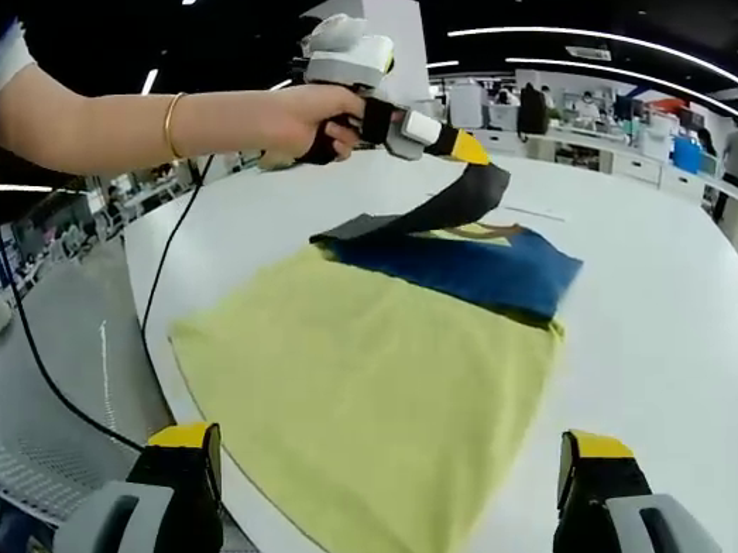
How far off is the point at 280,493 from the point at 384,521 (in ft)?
0.220

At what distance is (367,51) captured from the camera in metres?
0.191

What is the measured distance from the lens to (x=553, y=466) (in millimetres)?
124

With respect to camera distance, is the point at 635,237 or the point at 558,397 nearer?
the point at 558,397

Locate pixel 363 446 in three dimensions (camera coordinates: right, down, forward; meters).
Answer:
(-0.005, 0.106, 0.166)

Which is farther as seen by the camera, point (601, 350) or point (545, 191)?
point (545, 191)

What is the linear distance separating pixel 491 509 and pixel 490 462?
3.1cm

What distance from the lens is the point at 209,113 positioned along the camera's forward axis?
7.20 inches

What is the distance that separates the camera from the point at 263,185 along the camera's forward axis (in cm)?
101.7

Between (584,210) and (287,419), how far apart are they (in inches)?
22.61

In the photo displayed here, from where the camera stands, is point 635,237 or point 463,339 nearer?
point 463,339

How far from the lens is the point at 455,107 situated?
2.219m

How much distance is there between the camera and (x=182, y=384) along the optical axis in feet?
0.773

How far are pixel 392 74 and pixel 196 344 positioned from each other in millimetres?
3290

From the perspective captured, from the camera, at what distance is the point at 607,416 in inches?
5.34

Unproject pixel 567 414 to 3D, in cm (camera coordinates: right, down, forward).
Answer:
(13.0, 9.0, 14.9)

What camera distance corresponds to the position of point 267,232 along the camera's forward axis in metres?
0.548
